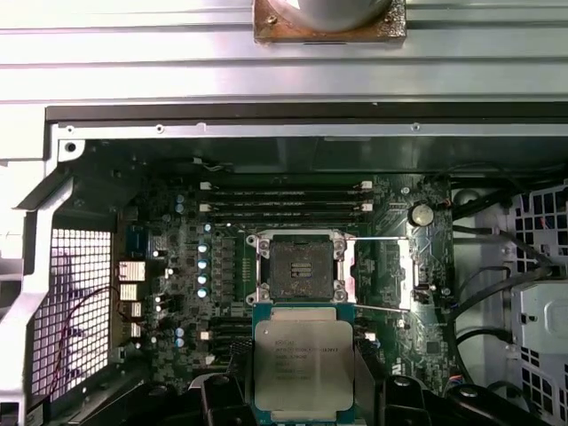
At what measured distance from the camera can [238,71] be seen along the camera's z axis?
35.5 centimetres

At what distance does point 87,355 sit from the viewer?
263 mm

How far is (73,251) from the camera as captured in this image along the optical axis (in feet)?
0.808

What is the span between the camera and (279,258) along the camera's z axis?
1.075ft

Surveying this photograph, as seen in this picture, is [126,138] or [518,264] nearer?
[126,138]

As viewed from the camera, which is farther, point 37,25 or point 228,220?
point 37,25

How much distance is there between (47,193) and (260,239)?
0.578ft

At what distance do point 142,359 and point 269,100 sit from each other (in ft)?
0.905

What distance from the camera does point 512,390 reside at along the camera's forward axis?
0.330 metres

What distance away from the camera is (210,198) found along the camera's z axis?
327 millimetres

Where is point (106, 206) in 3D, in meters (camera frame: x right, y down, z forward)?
(-0.130, -0.008, 0.259)

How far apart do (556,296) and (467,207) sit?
11.6 cm

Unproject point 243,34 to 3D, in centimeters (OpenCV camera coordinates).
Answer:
(-3.9, -18.6, 35.8)

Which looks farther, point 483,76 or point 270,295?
point 483,76

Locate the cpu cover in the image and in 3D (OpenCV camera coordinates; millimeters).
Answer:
[384,273], at (96, 53, 328)

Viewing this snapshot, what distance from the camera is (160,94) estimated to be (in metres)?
0.353

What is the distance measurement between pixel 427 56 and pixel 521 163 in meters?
0.141

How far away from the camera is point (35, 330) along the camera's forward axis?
20.7 centimetres
